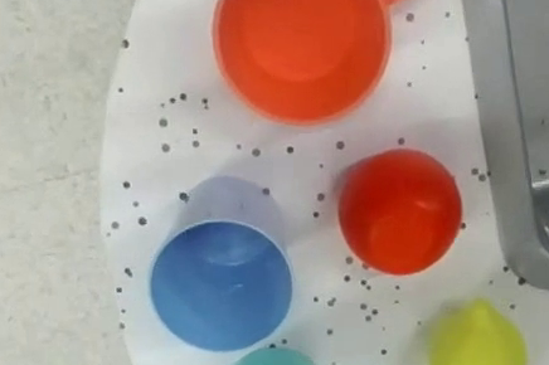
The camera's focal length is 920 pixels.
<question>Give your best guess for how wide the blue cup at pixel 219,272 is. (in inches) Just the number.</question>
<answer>1.7</answer>
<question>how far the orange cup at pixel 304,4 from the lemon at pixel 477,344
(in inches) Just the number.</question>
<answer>5.5</answer>
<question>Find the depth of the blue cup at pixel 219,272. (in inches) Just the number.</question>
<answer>11.8</answer>
